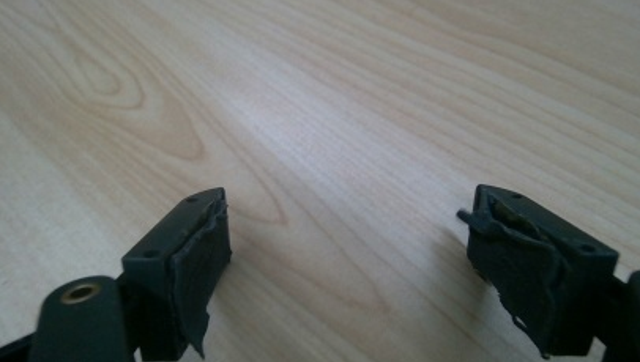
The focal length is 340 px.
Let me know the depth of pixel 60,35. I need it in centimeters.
15.4 centimeters
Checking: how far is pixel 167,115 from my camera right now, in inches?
5.2 inches
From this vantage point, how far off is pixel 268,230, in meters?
0.110 meters
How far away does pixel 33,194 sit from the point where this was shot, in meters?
0.115 meters
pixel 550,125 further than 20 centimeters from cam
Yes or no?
No
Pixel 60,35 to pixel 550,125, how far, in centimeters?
21.1 centimeters
